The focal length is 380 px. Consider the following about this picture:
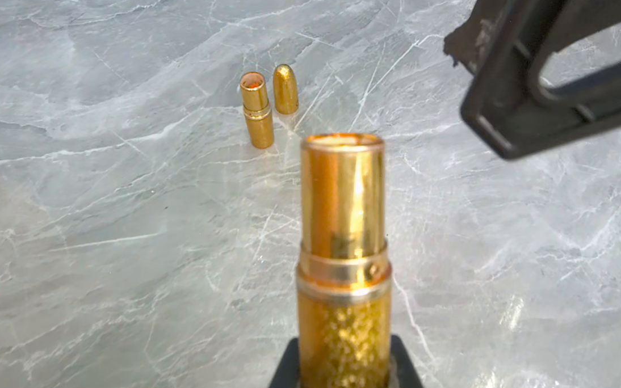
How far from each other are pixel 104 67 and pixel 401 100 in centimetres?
25.5

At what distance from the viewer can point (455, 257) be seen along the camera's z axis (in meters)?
0.249

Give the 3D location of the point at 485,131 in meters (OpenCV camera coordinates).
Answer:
(0.042, -0.014, 0.087)

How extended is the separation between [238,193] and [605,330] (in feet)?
0.805

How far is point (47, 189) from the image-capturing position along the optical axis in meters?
0.281

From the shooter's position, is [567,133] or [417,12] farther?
[417,12]

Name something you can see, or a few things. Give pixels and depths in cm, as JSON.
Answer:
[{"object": "gold lipstick", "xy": [342, 219], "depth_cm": 7.0}]

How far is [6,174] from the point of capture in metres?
0.287

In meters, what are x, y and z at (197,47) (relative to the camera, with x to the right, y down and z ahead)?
(-0.101, -0.127, 0.346)

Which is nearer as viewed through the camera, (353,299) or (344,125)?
(353,299)

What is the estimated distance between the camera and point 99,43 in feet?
1.147

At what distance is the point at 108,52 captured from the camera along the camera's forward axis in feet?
1.130

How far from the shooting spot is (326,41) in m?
0.347

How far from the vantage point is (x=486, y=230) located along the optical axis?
0.845 ft

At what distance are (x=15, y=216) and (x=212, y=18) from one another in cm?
21.8

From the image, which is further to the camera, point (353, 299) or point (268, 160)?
point (268, 160)

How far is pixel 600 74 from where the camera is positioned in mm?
70

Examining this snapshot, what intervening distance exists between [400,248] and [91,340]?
0.184 meters
